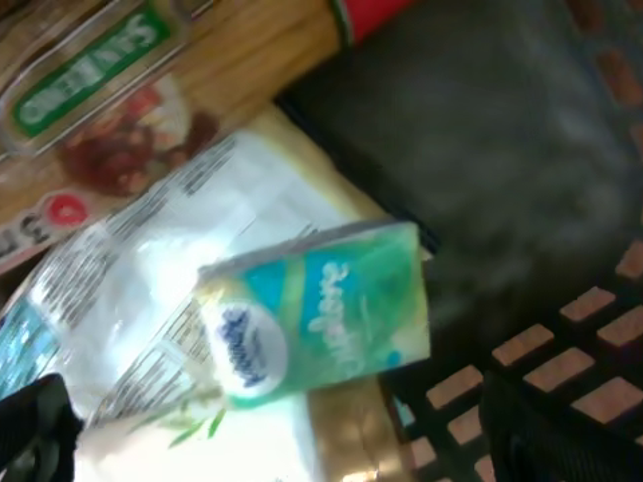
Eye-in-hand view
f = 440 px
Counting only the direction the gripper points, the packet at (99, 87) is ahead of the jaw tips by 9.5 cm.
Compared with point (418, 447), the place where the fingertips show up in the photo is higher.
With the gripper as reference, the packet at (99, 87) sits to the left.
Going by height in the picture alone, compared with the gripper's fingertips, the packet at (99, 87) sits higher.
